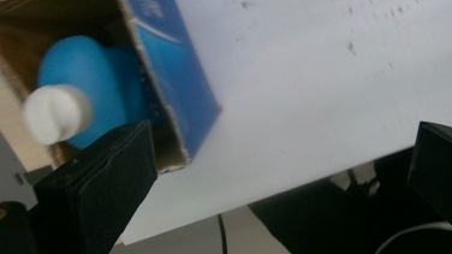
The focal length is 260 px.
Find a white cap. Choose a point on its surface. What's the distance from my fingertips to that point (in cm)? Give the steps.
Where the fingertips would meet: pixel (278, 124), depth: about 11.2 cm
White cap: pixel (57, 112), depth: about 14.5 cm
Ahead = object depth - fingertip depth = 14.5 - 11.2 = 3.3 cm
Right of the fingertips: about -12.1 cm
Down from the fingertips: about -0.5 cm
Total distance = sqrt(ahead^2 + right^2 + down^2) = sqrt(3.3^2 + (-12.1)^2 + (-0.5)^2) = 12.6 cm
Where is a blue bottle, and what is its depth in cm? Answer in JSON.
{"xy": [90, 86], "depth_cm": 16.7}
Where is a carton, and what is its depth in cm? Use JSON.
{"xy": [174, 74], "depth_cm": 22.6}
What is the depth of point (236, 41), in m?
0.33
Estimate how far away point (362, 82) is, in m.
0.35
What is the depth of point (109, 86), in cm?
17.7
